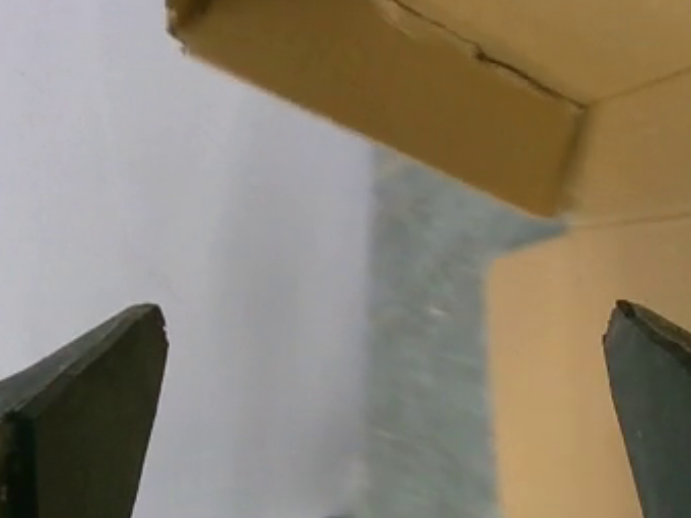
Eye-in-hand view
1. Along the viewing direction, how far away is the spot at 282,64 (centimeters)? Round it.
32 cm
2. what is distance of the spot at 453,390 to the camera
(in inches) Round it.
19 in
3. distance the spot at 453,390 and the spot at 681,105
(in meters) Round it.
0.24 m
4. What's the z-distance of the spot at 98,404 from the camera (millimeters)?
120 mm
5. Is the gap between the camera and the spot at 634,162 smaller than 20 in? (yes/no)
yes
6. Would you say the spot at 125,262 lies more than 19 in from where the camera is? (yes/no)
yes
